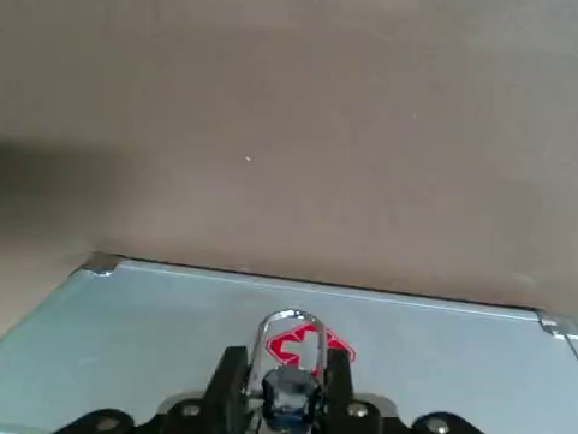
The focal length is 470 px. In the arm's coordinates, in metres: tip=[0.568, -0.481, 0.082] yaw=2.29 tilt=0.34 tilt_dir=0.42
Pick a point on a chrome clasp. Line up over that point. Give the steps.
Chrome clasp: at (289, 348)
Going straight down, the gripper lands at: (288, 373)
Gap right in the picture ~ -0.004 m
Gap up in the picture ~ -0.011 m, ignoring height (the point only appears above the landing spot because of the viewpoint)
Picture right, in the arm's axes = (cos(yaw), sin(yaw)) = (cos(2.29), sin(2.29)) = (-0.659, 0.752)
Picture up, in the arm's axes = (-sin(yaw), cos(yaw)) = (-0.752, -0.659)
Move = gap right * picture right + gap up * picture up = -0.004 * (-0.659, 0.752) + (-0.011) * (-0.752, -0.659) = (0.011, 0.004) m
Goal = tip + move = (0.568, -0.481) + (0.011, 0.004) = (0.579, -0.477) m
Length of the move = sqrt(0.011**2 + 0.004**2) = 0.012 m
Lined up to begin with (within 0.02 m)? 0.012 < 0.02, so yes
